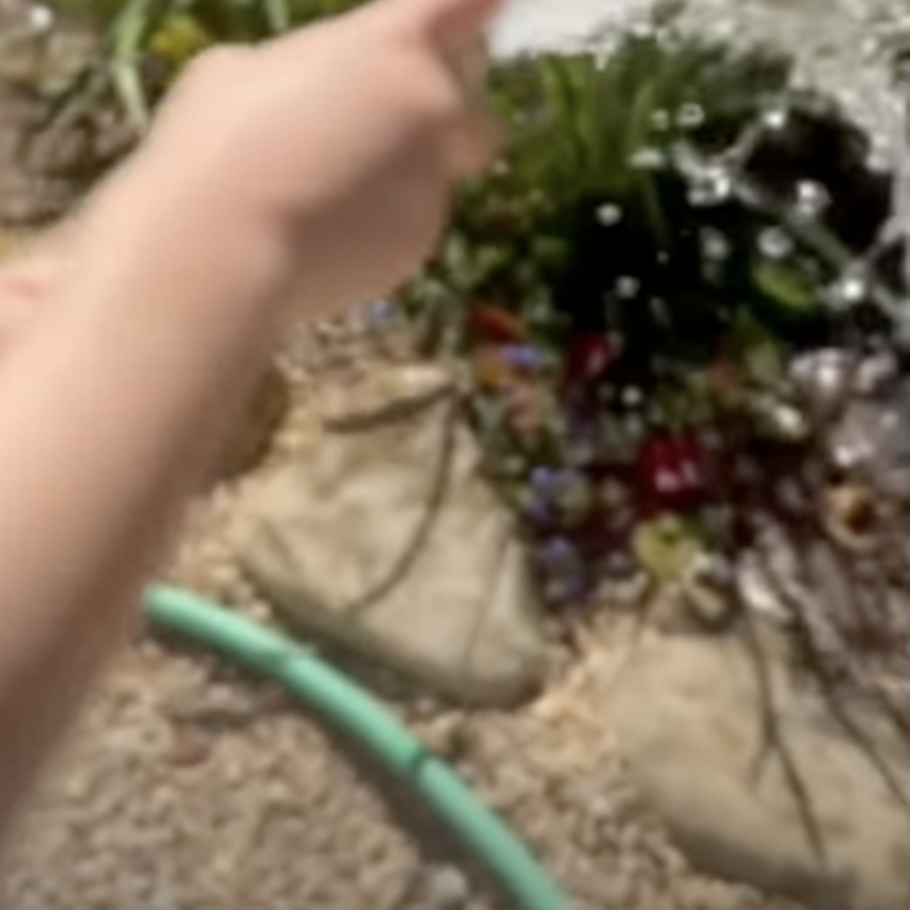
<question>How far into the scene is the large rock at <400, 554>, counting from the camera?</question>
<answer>307.0 cm</answer>
